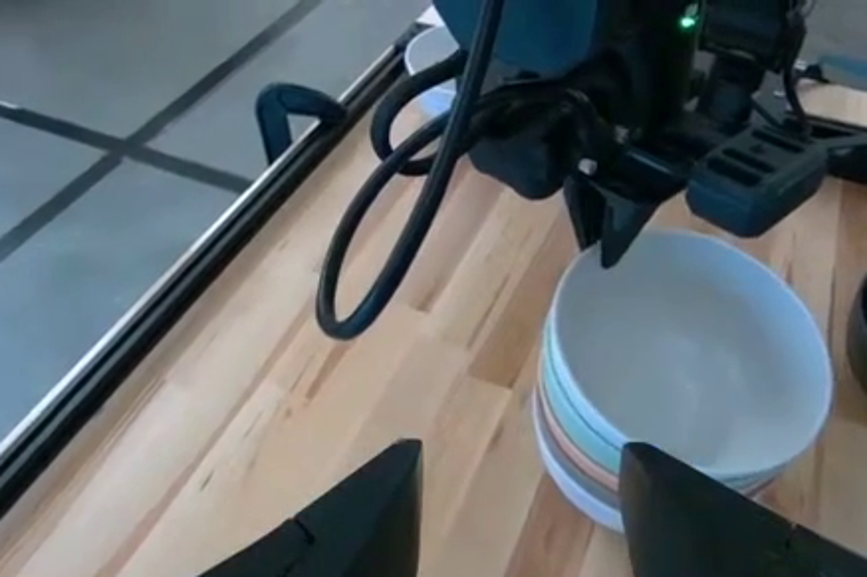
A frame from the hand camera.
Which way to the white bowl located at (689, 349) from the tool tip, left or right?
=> Right
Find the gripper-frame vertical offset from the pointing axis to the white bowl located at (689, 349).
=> Down: 69 mm
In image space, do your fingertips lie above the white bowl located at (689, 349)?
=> No
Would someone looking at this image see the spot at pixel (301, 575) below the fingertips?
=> Yes
